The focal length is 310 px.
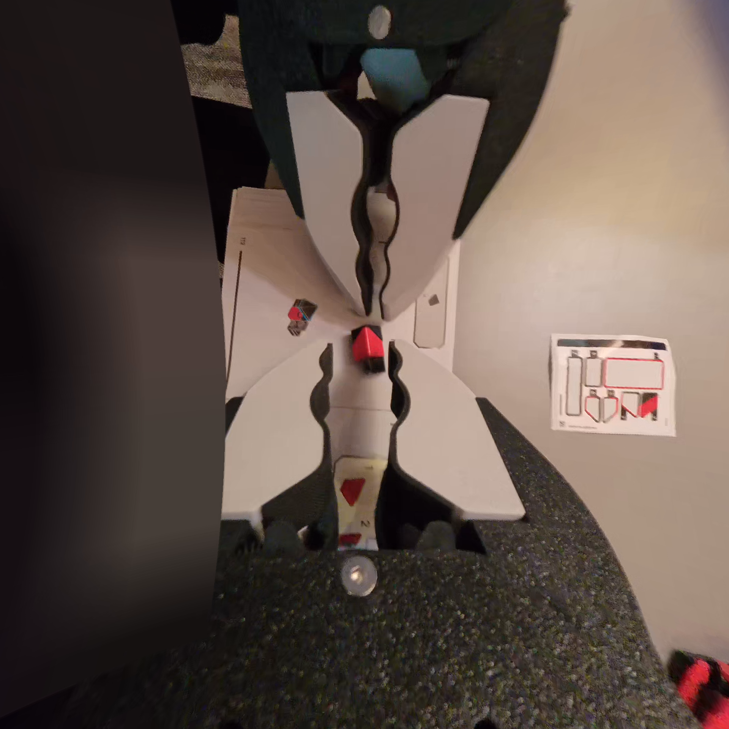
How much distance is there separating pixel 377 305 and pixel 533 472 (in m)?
0.12

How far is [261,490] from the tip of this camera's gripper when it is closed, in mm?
88

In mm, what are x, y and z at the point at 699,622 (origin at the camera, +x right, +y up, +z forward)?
(170, -131, 155)

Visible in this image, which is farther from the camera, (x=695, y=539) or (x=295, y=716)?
(x=695, y=539)

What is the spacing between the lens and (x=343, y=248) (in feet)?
0.42

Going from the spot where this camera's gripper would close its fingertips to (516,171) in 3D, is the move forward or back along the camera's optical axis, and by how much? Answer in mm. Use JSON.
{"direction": "forward", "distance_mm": 36}

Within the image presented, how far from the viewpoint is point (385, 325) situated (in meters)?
0.17

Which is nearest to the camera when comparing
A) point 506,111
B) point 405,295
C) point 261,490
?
point 261,490

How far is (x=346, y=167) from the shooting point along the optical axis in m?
0.11

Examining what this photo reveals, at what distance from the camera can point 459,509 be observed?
6.4 cm

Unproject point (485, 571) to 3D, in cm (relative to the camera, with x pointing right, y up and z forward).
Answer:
(2.0, -3.4, 5.1)

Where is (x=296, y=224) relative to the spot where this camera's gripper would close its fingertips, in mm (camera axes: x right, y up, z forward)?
(-37, 72, 31)

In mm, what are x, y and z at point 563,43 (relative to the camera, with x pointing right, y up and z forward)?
(122, 197, 188)

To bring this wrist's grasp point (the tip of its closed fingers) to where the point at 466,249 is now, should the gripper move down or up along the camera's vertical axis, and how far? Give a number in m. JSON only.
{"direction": "up", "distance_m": 0.057}

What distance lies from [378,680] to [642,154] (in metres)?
0.27

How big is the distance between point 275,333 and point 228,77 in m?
1.26

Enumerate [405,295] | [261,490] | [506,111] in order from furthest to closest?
[405,295], [506,111], [261,490]

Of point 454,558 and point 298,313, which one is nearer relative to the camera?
point 454,558

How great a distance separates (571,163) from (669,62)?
90mm

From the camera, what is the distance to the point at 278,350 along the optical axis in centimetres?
16.7

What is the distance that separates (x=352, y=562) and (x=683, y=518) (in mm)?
206

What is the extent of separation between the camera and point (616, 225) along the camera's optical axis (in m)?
0.18

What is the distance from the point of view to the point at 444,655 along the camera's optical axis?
0.04 meters

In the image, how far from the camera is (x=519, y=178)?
0.18 meters

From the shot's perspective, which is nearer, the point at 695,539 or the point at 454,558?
the point at 454,558

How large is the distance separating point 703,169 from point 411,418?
244 millimetres

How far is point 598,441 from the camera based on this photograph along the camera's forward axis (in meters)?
0.17
